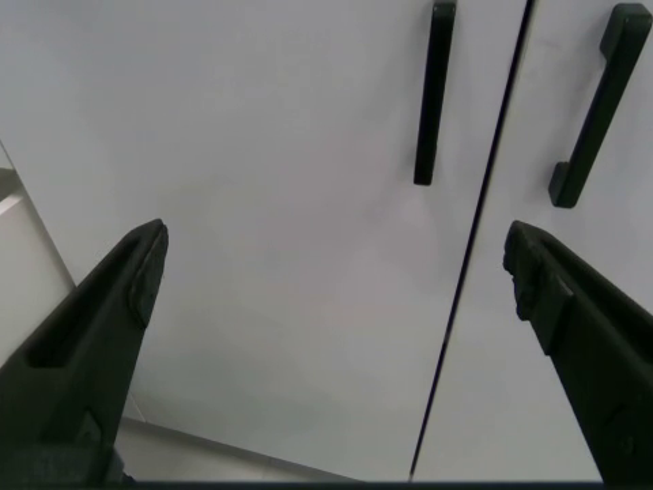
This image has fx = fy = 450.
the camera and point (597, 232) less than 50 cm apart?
yes
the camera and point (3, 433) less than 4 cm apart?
no
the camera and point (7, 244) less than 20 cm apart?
no
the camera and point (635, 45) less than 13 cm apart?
no
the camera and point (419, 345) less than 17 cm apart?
no
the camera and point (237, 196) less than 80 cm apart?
yes
